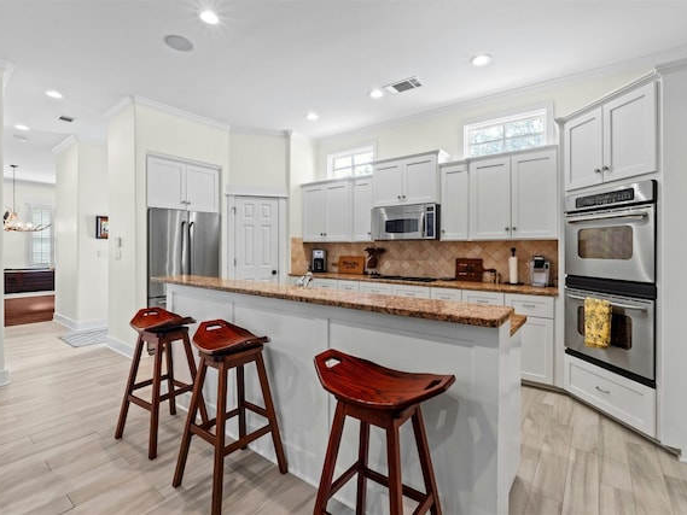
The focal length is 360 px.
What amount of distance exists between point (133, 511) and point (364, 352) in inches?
54.0

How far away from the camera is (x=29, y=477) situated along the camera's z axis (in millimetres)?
2073

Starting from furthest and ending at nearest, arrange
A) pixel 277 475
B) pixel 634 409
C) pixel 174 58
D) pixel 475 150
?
pixel 475 150 → pixel 174 58 → pixel 634 409 → pixel 277 475

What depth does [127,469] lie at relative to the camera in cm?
212

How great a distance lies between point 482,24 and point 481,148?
1662mm

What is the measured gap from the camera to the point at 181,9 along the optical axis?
2.61m

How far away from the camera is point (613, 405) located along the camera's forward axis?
2.60 m

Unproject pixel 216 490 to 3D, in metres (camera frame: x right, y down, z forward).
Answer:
(-0.61, 1.12, 1.74)

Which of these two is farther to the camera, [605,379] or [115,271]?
[115,271]

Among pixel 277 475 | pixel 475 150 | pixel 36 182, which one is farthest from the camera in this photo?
pixel 36 182

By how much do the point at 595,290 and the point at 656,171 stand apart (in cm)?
93

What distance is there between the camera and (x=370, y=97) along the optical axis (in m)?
4.09

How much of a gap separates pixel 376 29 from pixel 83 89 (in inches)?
127

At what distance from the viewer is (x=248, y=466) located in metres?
2.15

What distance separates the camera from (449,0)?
2456mm

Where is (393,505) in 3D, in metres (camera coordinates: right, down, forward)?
(0.17, 0.83, 1.20)

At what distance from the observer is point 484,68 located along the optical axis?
3374mm

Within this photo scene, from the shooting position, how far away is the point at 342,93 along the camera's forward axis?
4017 millimetres

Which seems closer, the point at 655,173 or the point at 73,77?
the point at 655,173

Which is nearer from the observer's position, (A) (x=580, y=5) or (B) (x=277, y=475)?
(B) (x=277, y=475)

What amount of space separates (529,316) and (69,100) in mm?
5506

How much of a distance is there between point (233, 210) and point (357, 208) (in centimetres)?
175

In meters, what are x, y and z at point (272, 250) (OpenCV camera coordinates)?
(-1.05, -0.11, 5.33)
